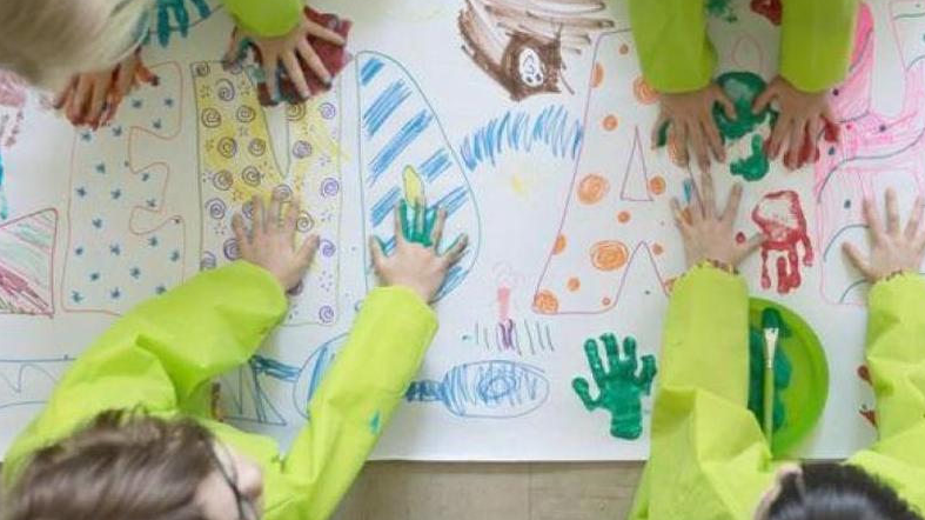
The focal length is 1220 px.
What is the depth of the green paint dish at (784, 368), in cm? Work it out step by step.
Endpoints: (778, 303), (778, 458)
Actual size: about 13.4 cm
Size in pixels = 458 - 303 = 155 px
Distance = focal length * actual size / size in pixels = 1220 * 13.4 / 155 = 105.5 cm
